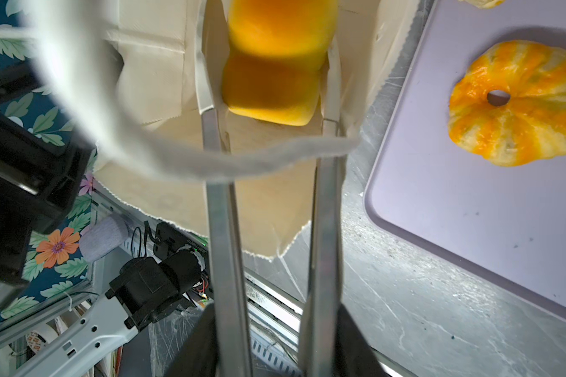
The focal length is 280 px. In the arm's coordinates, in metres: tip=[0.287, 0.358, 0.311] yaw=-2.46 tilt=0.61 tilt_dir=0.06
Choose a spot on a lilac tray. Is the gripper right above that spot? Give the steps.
Lilac tray: pixel (552, 227)
Going straight down, the gripper lands at: (270, 316)
Error right in the image ≈ 0.154 m
Error up in the image ≈ -0.041 m, ignoring height (the point only appears above the landing spot because of the viewpoint)
Image right, in the arm's axes = (cos(yaw), sin(yaw)) = (cos(-2.46), sin(-2.46)) = (-0.777, -0.630)
Image up, in the arm's axes = (-sin(yaw), cos(yaw)) = (0.630, -0.777)
Move = error right * image right + error up * image up = 0.154 * (-0.777, -0.630) + (-0.041) * (0.630, -0.777) = (-0.145, -0.065) m
Goal = tip + move = (0.287, 0.358) + (-0.145, -0.065) = (0.142, 0.293) m
Length of the move = sqrt((-0.145)^2 + (-0.065)^2) = 0.159 m
Lined up (within 0.02 m)? 0.159 >= 0.02, so no
